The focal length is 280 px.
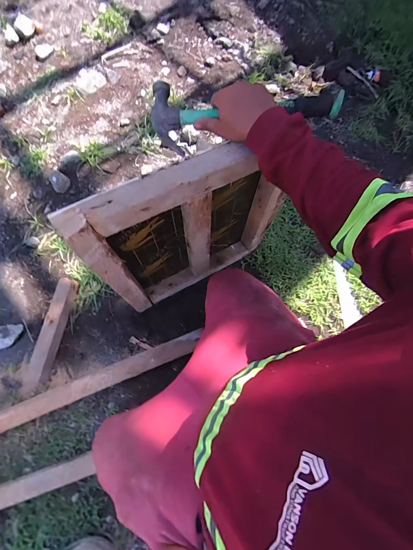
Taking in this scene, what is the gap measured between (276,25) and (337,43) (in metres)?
0.330

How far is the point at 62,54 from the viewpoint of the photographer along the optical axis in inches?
51.62

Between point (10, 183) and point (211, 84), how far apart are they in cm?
98.2

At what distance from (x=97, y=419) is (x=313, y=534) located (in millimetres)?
775

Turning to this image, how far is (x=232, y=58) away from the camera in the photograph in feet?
4.444

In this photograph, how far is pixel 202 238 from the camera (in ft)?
2.087

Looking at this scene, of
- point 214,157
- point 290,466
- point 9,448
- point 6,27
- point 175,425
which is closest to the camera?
point 290,466

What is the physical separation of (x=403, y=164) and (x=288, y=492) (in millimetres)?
1388

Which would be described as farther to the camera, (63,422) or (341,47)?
(341,47)

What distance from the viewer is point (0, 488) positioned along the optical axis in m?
0.652

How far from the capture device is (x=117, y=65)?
1.297 metres

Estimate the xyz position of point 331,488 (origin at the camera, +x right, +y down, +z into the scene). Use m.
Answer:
(0.077, 0.131, 0.171)

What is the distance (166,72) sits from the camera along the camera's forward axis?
1.317 metres

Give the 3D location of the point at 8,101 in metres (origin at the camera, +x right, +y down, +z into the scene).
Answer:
(-0.869, -0.760, 1.223)

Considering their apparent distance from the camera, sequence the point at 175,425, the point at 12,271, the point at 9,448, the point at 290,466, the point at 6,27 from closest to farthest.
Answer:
1. the point at 290,466
2. the point at 175,425
3. the point at 9,448
4. the point at 12,271
5. the point at 6,27

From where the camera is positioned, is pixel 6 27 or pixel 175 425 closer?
pixel 175 425

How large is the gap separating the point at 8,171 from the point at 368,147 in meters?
1.453

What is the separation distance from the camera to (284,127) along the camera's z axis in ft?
1.327

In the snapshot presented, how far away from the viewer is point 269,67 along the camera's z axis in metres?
1.374

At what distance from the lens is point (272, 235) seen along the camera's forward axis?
95.7cm

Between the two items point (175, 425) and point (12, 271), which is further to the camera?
point (12, 271)

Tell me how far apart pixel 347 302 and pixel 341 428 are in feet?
2.423

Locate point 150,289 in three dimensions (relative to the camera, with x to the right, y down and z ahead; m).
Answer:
(-0.169, 0.042, 0.840)
